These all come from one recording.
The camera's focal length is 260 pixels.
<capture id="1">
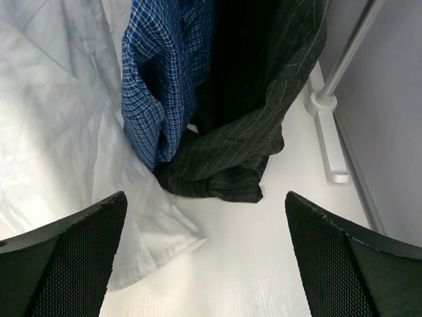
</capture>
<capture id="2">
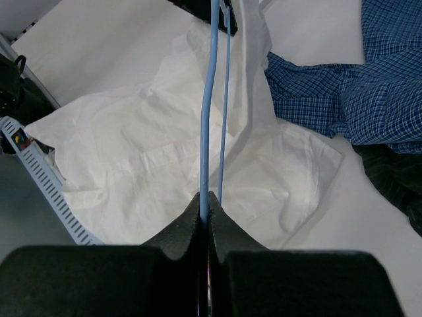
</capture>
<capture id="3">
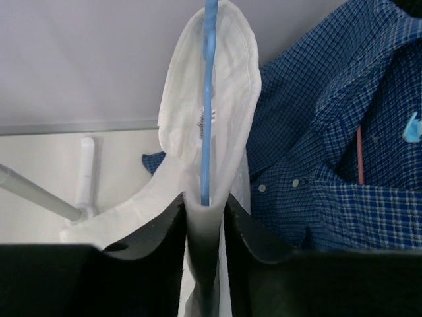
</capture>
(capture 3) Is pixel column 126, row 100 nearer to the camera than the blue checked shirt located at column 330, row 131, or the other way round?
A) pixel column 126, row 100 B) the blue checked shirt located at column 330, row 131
B) the blue checked shirt located at column 330, row 131
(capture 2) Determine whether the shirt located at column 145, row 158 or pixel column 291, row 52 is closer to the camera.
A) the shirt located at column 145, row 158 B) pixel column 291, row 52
A) the shirt located at column 145, row 158
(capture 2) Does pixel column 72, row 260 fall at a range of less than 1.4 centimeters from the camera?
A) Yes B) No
B) No
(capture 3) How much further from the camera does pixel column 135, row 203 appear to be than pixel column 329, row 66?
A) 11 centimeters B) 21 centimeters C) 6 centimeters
B) 21 centimeters
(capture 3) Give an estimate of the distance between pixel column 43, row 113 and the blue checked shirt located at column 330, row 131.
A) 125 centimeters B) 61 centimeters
B) 61 centimeters
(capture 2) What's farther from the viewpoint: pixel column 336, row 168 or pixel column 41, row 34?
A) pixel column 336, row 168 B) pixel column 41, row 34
B) pixel column 41, row 34
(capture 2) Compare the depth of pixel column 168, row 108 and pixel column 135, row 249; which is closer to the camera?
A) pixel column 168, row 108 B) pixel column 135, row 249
B) pixel column 135, row 249
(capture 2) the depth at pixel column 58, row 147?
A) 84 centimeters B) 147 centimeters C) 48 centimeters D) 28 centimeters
C) 48 centimeters
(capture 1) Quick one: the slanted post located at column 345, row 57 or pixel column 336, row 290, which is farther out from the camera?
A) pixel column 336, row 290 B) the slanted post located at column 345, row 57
B) the slanted post located at column 345, row 57
